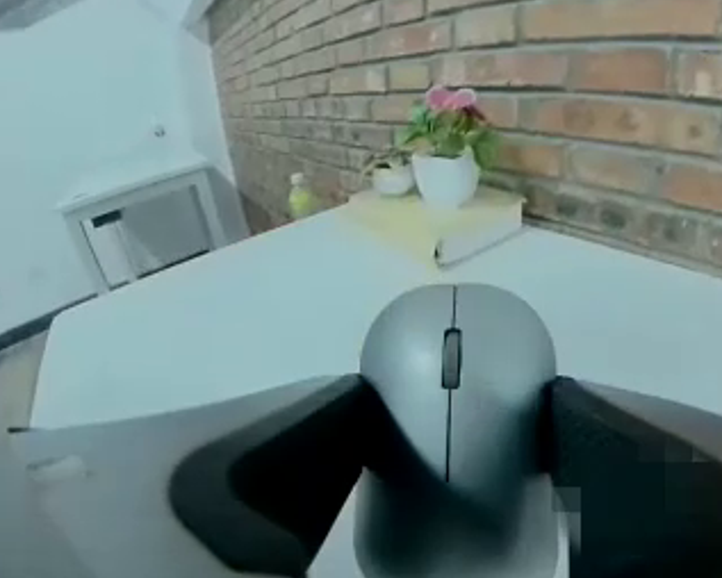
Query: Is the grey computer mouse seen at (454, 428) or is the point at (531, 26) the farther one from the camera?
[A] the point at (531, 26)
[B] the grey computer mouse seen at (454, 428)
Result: [A] the point at (531, 26)
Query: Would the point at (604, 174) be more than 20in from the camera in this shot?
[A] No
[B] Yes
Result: [A] No
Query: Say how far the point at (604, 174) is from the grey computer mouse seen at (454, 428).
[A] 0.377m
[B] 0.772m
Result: [A] 0.377m
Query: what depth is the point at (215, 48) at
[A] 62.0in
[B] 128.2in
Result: [A] 62.0in
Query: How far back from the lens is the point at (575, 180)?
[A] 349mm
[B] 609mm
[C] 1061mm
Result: [A] 349mm
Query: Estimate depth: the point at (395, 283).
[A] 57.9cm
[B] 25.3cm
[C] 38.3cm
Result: [C] 38.3cm
